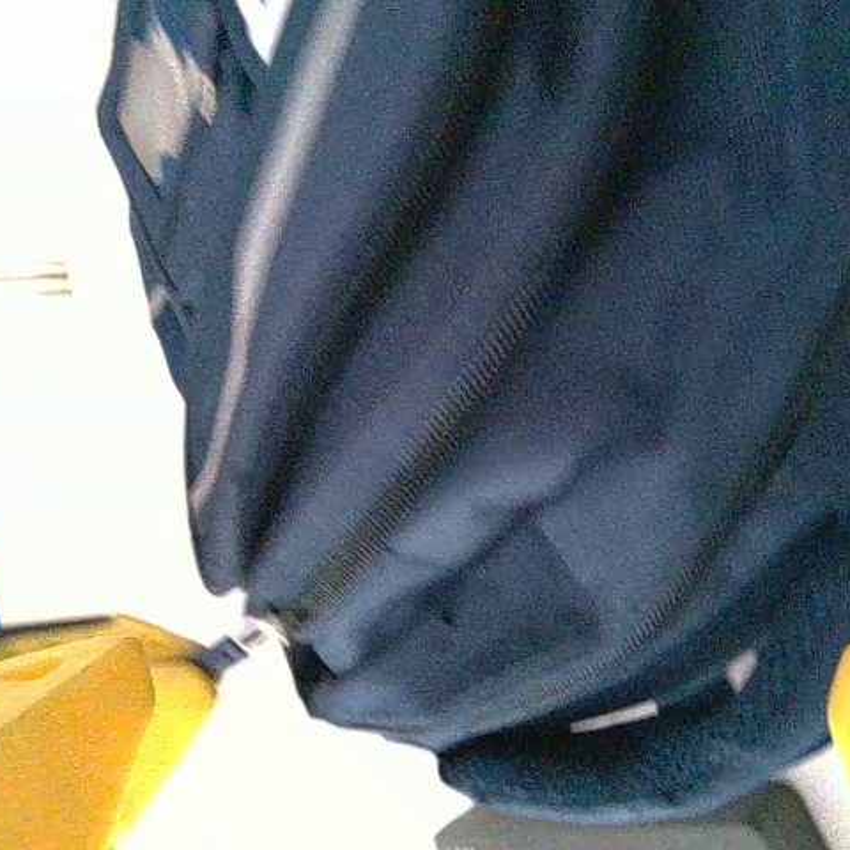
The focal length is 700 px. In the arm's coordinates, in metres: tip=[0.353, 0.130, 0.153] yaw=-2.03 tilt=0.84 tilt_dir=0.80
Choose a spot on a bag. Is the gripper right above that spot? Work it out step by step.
Bag: pixel (574, 328)
Going straight down, the gripper lands at: (694, 564)
Offset right in the picture: about -0.022 m
Offset up in the picture: about 0.042 m
Picture right, in the arm's axes = (cos(yaw), sin(yaw)) = (cos(-2.03), sin(-2.03)) = (-0.443, -0.896)
Picture up, in the arm's axes = (-sin(yaw), cos(yaw)) = (0.896, -0.443)
Move = offset right * picture right + offset up * picture up = -0.022 * (-0.443, -0.896) + 0.042 * (0.896, -0.443) = (0.047, 0.001) m
New position = tip + move = (0.353, 0.130) + (0.047, 0.001) = (0.400, 0.131) m
Distance to move = sqrt(0.047^2 + 0.001^2) = 0.047 m
Lined up (within 0.02 m)? 0.047 >= 0.02, so no
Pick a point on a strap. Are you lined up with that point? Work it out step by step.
Strap: pixel (680, 762)
Going straight down, the gripper lands at: (694, 564)
Offset right in the picture: about -0.007 m
Offset up in the picture: about -0.056 m
Picture right, in the arm's axes = (cos(yaw), sin(yaw)) = (cos(-2.03), sin(-2.03)) = (-0.443, -0.896)
Picture up, in the arm's axes = (-sin(yaw), cos(yaw)) = (0.896, -0.443)
Move = offset right * picture right + offset up * picture up = -0.007 * (-0.443, -0.896) + (-0.056) * (0.896, -0.443) = (-0.047, 0.031) m
New position = tip + move = (0.353, 0.130) + (-0.047, 0.031) = (0.306, 0.161) m
Distance to move = sqrt((-0.047)^2 + 0.031^2) = 0.056 m
Lined up (within 0.02 m)? 0.056 >= 0.02, so no
